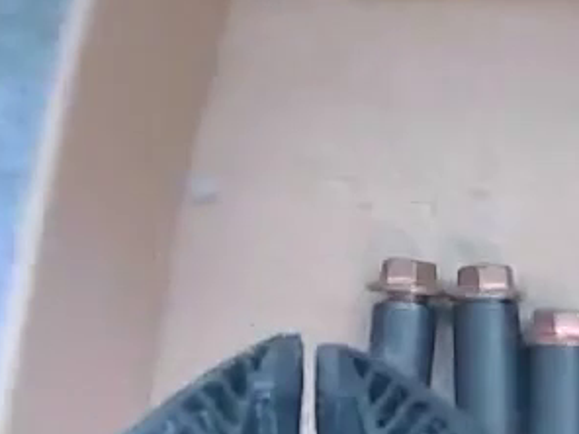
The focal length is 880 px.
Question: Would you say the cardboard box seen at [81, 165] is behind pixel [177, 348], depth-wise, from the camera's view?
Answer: no

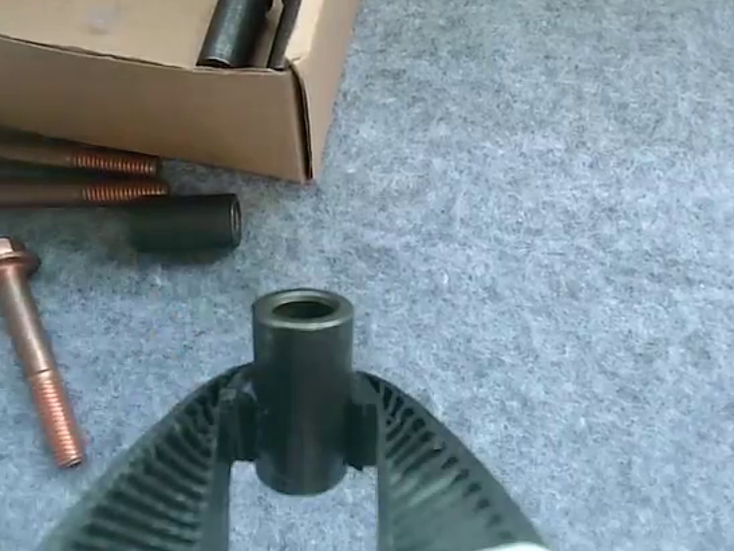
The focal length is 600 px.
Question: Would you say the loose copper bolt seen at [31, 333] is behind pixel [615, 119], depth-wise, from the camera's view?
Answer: no

